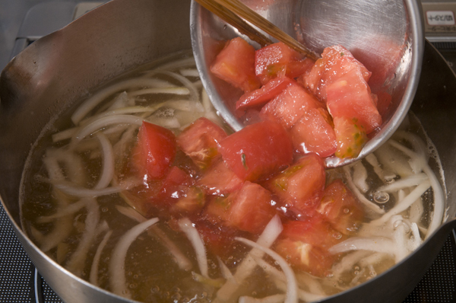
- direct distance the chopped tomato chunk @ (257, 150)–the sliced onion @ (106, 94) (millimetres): 111
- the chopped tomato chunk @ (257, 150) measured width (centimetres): 3.3
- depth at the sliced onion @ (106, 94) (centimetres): 37.1
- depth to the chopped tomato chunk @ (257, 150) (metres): 0.307
